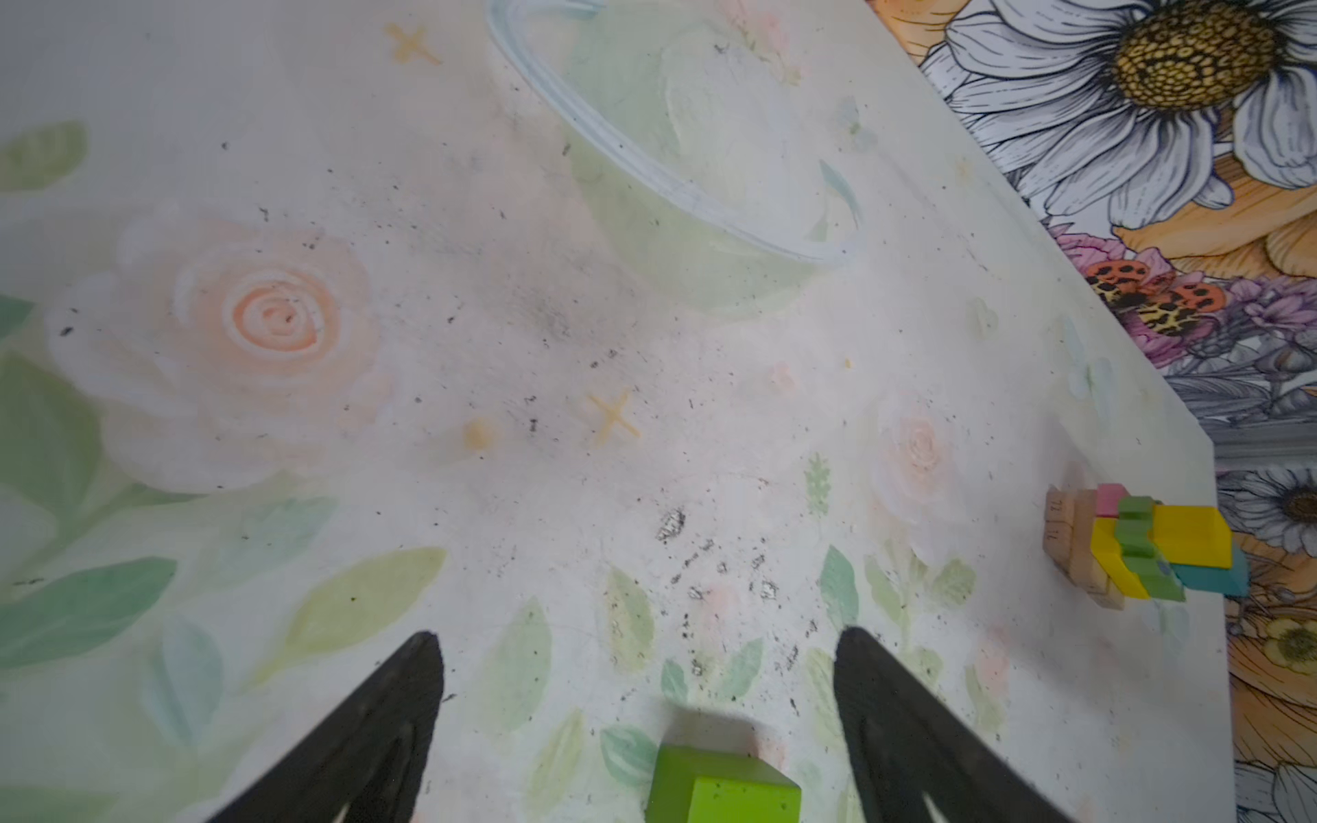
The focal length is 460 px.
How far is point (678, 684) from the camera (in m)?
0.222
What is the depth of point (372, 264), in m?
0.191
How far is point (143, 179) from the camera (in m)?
0.162
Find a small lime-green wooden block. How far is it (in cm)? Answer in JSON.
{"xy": [710, 786], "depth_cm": 19.0}
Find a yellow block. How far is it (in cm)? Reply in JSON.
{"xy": [1104, 544], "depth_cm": 36.1}
